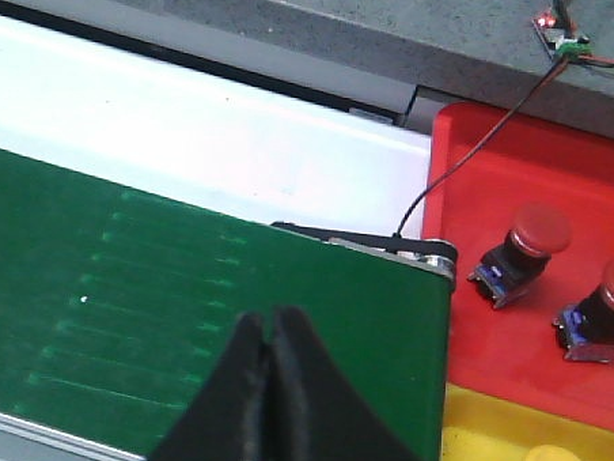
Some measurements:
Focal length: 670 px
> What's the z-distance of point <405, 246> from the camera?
About 41.7 centimeters
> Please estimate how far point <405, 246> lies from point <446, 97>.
About 18.3 centimeters
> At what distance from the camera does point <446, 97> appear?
About 54.6 centimeters
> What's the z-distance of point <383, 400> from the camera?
About 35.2 centimeters
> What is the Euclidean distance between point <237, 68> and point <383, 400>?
About 33.2 centimeters
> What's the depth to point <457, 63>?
About 50.7 centimeters
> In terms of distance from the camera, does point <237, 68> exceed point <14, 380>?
Yes
